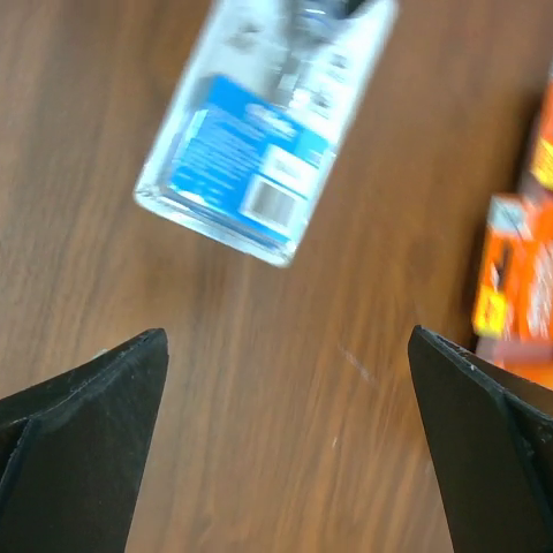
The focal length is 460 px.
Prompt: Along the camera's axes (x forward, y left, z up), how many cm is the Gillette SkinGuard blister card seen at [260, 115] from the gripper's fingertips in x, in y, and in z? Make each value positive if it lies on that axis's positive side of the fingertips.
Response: (10.7, 1.6, 11.3)

